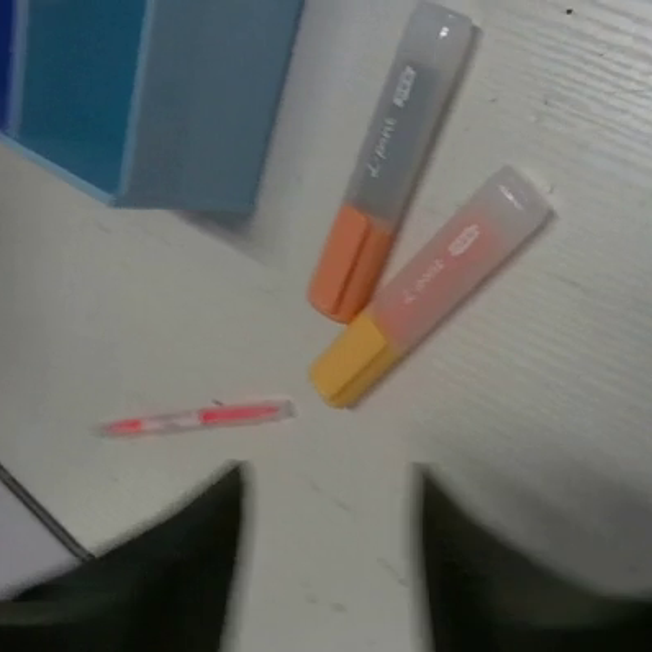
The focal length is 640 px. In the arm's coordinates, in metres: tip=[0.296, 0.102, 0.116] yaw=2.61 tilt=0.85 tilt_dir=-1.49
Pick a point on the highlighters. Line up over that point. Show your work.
Highlighters: at (382, 164)
Where the gripper would land: (503, 394)
Gap right in the picture ≈ -0.046 m
Gap up in the picture ≈ 0.083 m
Picture right, in the arm's axes = (cos(yaw), sin(yaw)) = (cos(2.61), sin(2.61)) = (-0.862, 0.507)
Picture up, in the arm's axes = (-sin(yaw), cos(yaw)) = (-0.507, -0.862)
Move = gap right × picture right + gap up × picture up = -0.046 × (-0.862, 0.507) + 0.083 × (-0.507, -0.862) = (-0.002, -0.095) m
New position = tip + move = (0.296, 0.102) + (-0.002, -0.095) = (0.294, 0.007) m
Length of the move = √((-0.002)² + (-0.095)²) = 0.095 m
Lined up before the move (within 0.02 m)? 0.095 ≥ 0.02, so no
